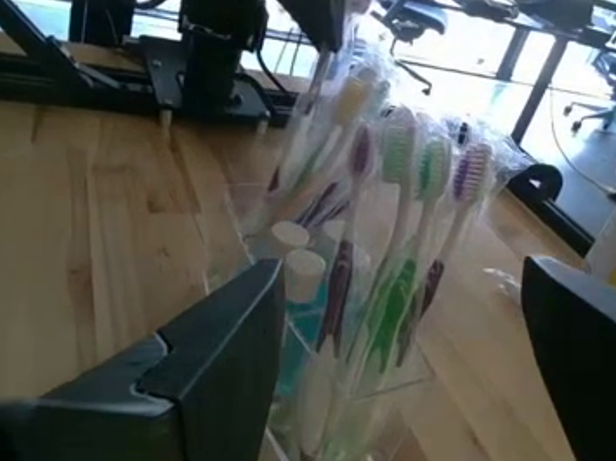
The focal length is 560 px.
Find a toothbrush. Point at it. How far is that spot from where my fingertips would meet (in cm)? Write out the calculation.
Where the fingertips would meet: pixel (413, 275), depth: about 10.9 cm
Toothbrush: pixel (320, 371), depth: about 28.3 cm
Ahead = object depth - fingertip depth = 28.3 - 10.9 = 17.4 cm
Right of the fingertips: about -3.0 cm
Down from the fingertips: about 7.8 cm
Straight-line distance = sqrt(ahead^2 + right^2 + down^2) = sqrt(17.4^2 + (-3.0)^2 + 7.8^2) = 19.3 cm
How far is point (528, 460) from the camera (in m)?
0.353
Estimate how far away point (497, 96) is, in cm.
387.4
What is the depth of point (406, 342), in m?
0.284
